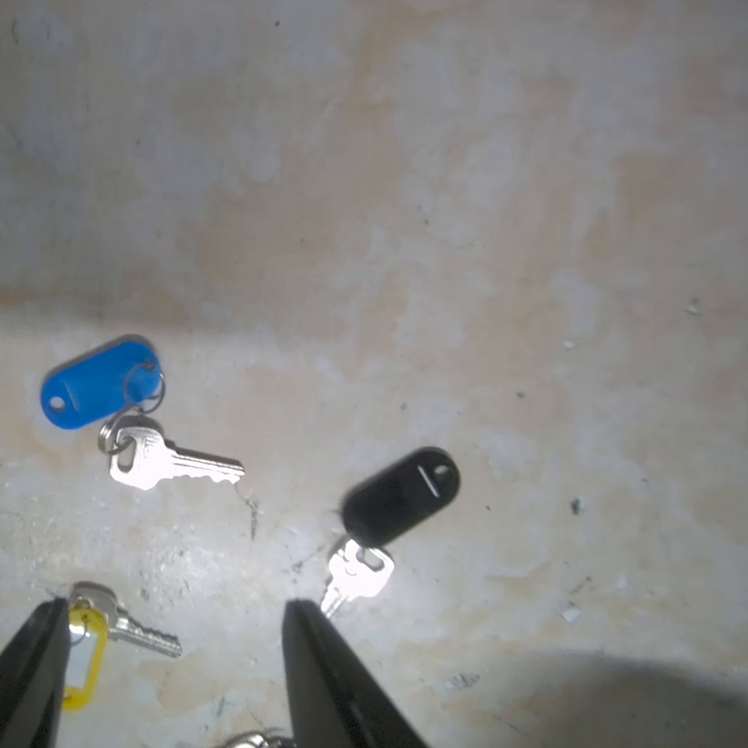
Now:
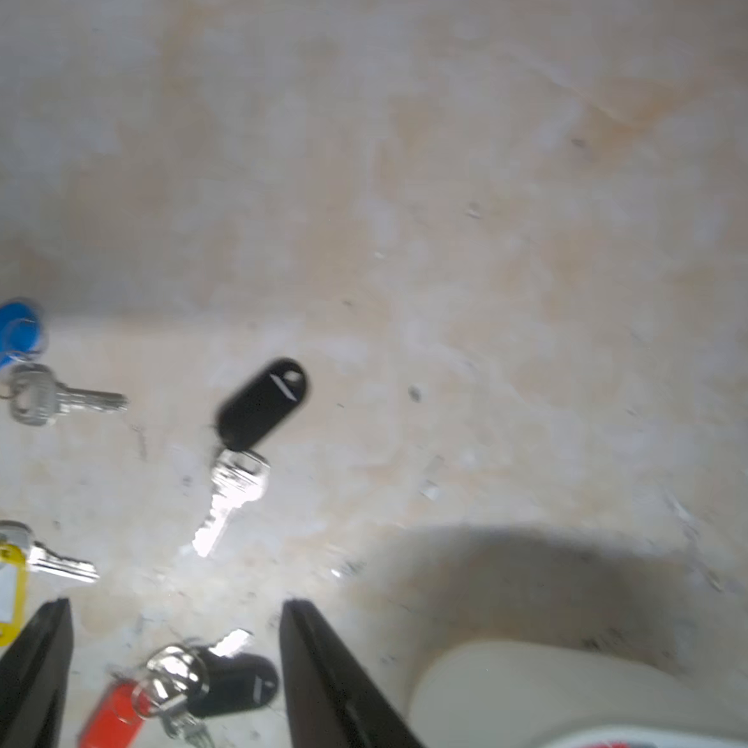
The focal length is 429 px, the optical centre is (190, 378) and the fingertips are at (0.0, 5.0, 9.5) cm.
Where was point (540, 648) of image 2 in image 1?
out of view
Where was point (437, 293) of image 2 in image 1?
[627, 398]
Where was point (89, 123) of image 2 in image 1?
[248, 142]
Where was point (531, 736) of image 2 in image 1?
out of view
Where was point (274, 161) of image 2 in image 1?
[465, 214]
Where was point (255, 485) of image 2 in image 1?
[374, 581]
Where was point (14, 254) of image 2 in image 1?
[137, 286]
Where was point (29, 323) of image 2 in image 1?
[149, 371]
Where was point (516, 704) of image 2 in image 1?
out of view
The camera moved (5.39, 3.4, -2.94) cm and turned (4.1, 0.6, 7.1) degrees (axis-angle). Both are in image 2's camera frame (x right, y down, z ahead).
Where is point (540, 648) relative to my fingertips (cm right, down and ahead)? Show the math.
Match in image 1: out of view, so can't triangulate
Estimated depth ≈ 20.5 cm
Right of the camera ≈ 16.9 cm
Down from the camera ≈ 12.1 cm
From the fingertips = (right, down, depth) − fingertips = (16.9, 12.1, 20.5) − (0.0, 5.0, 9.5) = (16.9, 7.1, 11.0) cm
Would closing now pinch that exact spot? no
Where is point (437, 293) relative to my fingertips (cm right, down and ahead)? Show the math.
Match in image 1: (627, 398)
Lens distortion: small
Without the rotation = (627, 398) rotated by (-4.1, -0.6, -7.1) degrees = (620, 375)
Shift in x = 620 − 437 = 183 px
Pixels from centre = 620 − 190 = 430 px
Depth = (focal length × move right − pixels from centre × move ahead) / shift = (429 × 5.39 − 430 × (-2.94)) / 183 = (2312.31 − (-1264.2)) / 183 = 3576.51 / 183 = 19.5 cm
Right of the camera ≈ 11.3 cm
Down from the camera ≈ -3.6 cm
From the fingertips = (right, down, depth) − fingertips = (11.3, -3.6, 19.5) − (0.0, 5.0, 9.5) = (11.3, -8.6, 10.0) cm
Would closing now pinch that exact spot? no
